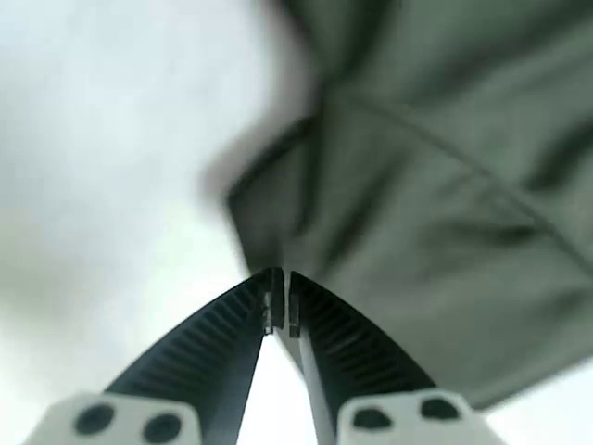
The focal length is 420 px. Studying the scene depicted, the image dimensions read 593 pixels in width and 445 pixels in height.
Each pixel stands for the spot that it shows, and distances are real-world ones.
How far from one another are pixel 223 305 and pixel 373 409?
51 mm

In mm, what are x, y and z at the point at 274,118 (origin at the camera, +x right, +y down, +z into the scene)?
(-9, -32, 127)

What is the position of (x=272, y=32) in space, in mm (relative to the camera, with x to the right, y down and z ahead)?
(-9, -54, 120)

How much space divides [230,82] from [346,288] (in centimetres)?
7.9

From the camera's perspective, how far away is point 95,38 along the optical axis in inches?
4.63

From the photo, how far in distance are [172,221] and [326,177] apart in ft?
0.17

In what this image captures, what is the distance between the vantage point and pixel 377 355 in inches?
3.65

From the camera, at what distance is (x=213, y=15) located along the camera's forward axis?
0.385 ft

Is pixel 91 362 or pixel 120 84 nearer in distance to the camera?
pixel 120 84

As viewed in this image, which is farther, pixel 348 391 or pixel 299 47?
pixel 299 47

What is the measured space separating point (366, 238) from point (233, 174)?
0.05 metres

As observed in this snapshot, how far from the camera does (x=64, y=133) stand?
125 millimetres

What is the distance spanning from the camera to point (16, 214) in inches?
5.15

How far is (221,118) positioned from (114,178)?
3.8cm

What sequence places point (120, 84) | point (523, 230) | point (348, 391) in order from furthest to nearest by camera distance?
point (523, 230)
point (120, 84)
point (348, 391)

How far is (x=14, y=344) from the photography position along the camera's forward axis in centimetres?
14.3

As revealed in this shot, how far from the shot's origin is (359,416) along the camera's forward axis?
0.07 m

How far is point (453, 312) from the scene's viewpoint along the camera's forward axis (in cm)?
15.4

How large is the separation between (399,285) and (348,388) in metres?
0.07

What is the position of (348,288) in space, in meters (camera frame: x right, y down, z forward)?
(0.016, 0.024, 0.149)

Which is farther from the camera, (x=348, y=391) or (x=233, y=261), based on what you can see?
(x=233, y=261)

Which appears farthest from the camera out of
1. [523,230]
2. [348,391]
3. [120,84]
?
[523,230]

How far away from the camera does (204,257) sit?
0.14 metres
